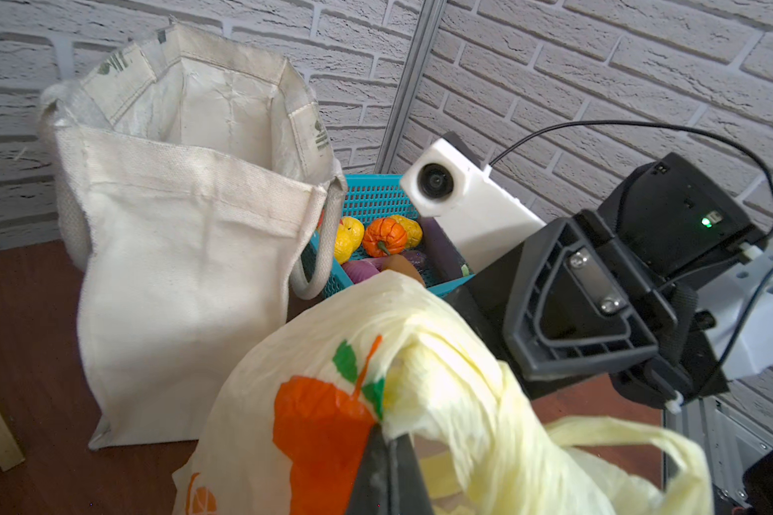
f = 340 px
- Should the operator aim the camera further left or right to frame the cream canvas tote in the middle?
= left
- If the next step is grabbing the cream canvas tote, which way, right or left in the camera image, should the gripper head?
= left
